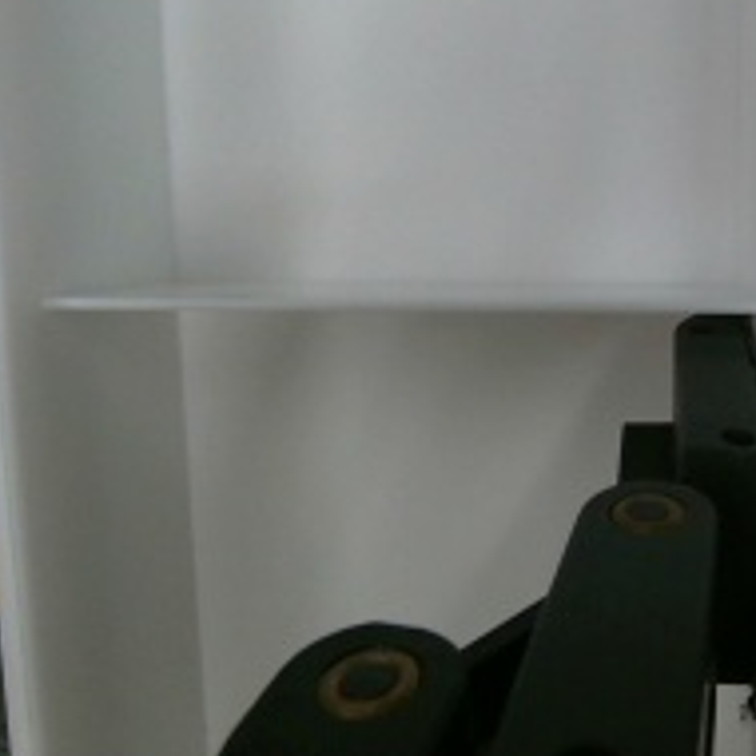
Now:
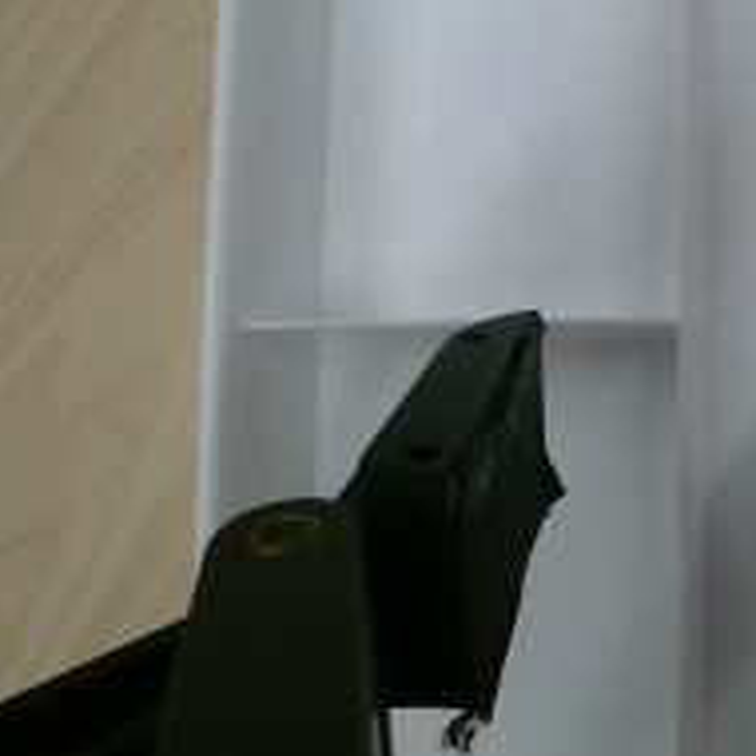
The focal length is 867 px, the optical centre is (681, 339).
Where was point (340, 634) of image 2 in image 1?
on the gripper
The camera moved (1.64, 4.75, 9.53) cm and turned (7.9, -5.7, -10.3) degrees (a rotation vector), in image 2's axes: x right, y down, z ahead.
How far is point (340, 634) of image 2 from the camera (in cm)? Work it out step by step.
Match in image 1: it moves with the camera, so can't triangulate
Estimated depth ≈ 5.9 cm
